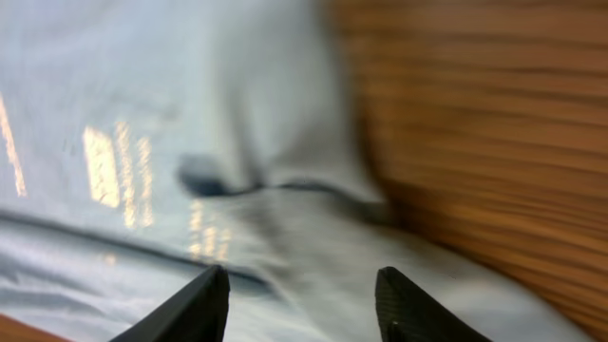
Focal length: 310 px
The camera is separated from pixel [460, 241] by 5.5 inches.
From pixel [460, 241] to pixel [555, 311] it is 2.3 inches.
In this image, the depth of pixel [555, 311] is roughly 5.6 inches.
Between pixel [59, 147] and pixel [403, 143], the one that lies farther from the camera is pixel [59, 147].
Seen from the camera, pixel [388, 85] lies at a depth of 4.7 inches.
